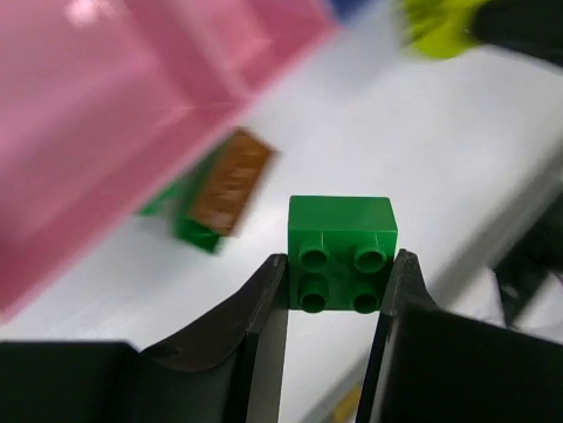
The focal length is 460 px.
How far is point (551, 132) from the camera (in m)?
0.607
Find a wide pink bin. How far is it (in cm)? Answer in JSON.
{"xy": [79, 113], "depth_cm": 25.3}
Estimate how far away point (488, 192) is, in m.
0.528
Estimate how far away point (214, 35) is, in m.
0.295
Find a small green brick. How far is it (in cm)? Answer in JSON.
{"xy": [341, 236], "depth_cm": 13.2}
